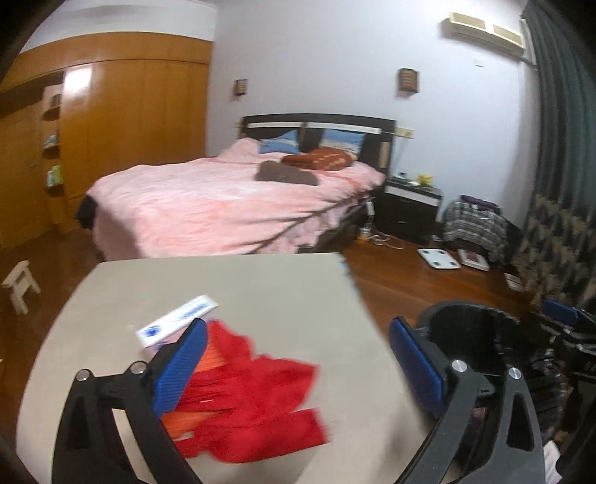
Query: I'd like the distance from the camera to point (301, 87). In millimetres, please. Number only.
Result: 2071
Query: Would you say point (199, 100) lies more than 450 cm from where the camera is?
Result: no
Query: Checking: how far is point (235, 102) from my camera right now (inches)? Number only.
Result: 101.6
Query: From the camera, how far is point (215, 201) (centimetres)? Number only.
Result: 71.6
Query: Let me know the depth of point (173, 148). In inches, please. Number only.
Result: 105.5
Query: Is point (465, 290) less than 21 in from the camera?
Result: no
